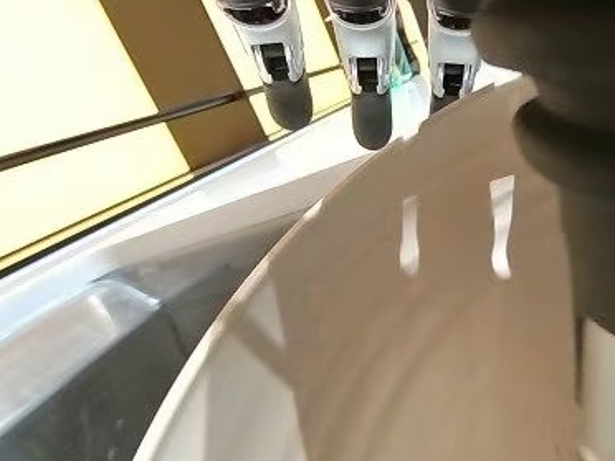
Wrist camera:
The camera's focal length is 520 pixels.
| camera-to-spot at pixel (253, 35) distance | 14.1 centimetres |
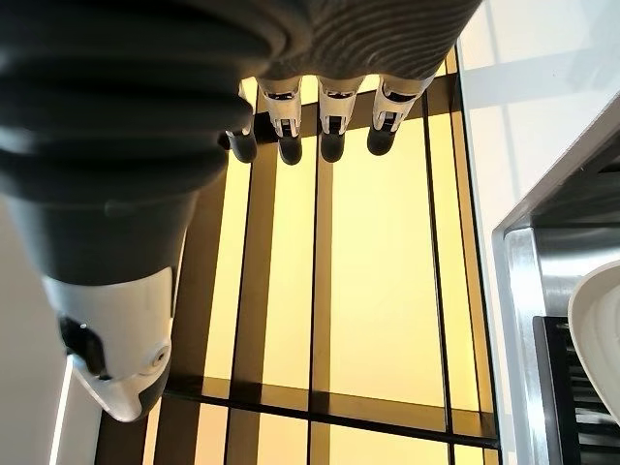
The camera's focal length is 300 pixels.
| camera-to-spot at pixel (170, 221) distance | 6.1 centimetres |
